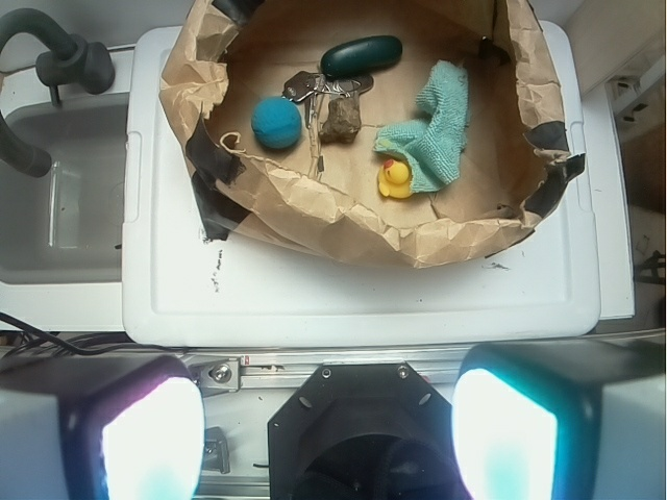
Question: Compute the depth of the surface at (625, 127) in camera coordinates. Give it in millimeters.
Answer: 296

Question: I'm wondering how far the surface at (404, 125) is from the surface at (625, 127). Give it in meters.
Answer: 0.219

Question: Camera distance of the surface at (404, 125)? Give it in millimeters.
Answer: 291

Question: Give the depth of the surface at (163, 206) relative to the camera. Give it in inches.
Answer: 11.2

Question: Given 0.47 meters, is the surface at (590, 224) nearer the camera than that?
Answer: Yes.

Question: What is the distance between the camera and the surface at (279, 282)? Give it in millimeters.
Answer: 278

